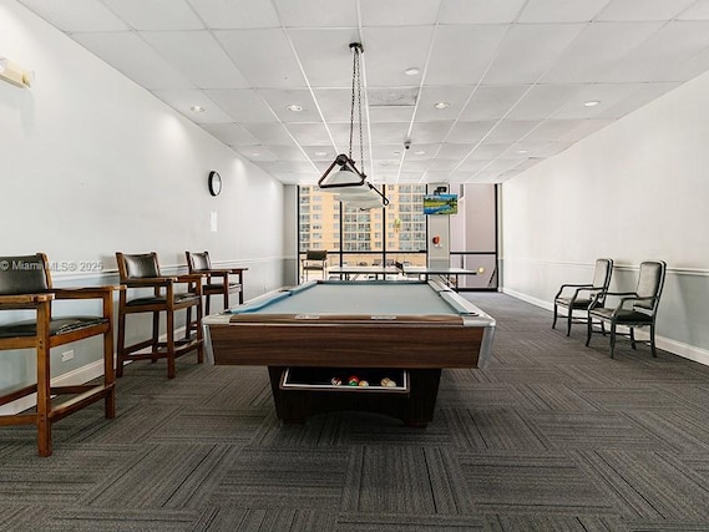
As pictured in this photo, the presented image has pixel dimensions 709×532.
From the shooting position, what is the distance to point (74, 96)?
11.0 ft

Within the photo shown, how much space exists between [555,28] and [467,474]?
10.6 feet

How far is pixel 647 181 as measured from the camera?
196 inches

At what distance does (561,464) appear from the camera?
7.24 ft

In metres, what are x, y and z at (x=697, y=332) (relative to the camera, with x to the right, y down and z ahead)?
(3.31, 0.64, 4.24)

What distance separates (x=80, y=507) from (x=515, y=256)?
947 centimetres

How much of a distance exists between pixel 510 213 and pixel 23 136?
934 centimetres

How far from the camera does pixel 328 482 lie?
6.58 feet

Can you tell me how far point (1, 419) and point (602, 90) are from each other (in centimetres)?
569

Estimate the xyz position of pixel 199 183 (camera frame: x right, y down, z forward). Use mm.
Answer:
(-2075, -1102, 5643)

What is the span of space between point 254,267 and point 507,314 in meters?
4.68

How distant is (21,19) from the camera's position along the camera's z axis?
113 inches

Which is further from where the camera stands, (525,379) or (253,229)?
(253,229)

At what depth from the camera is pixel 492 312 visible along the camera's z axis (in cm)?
753

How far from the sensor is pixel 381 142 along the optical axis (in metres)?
6.52

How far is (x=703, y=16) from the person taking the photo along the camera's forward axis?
3153 mm

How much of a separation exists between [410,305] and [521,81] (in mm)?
2895

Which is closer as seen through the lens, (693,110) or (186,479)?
(186,479)

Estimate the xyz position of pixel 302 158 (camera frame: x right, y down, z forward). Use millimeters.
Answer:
(-944, -1920, 7609)

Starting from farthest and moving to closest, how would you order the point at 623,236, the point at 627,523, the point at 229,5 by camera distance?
the point at 623,236 → the point at 229,5 → the point at 627,523

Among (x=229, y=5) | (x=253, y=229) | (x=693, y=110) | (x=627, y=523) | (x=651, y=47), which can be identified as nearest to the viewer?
(x=627, y=523)

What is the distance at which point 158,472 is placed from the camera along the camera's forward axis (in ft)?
6.84

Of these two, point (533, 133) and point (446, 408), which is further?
point (533, 133)
